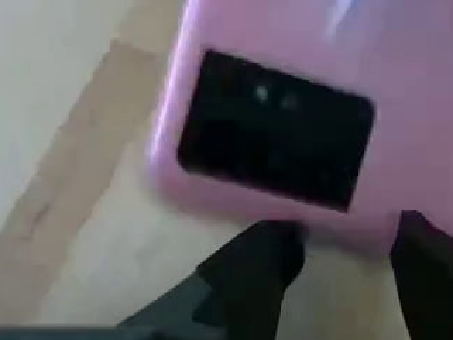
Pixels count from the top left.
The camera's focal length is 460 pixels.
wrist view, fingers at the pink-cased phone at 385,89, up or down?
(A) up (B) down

A

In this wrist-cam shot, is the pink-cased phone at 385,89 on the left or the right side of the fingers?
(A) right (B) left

A

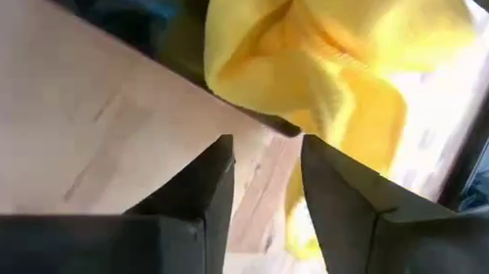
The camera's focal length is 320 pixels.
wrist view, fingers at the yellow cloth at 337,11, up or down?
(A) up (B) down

A

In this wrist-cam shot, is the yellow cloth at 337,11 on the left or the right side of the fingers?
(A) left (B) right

B

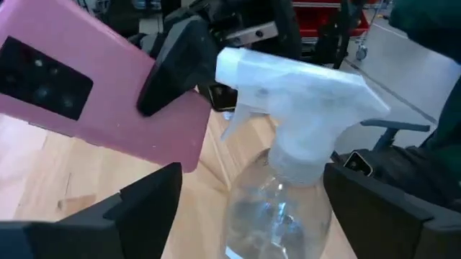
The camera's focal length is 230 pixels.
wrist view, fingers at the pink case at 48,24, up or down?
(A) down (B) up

B

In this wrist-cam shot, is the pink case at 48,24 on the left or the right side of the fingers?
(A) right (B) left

B

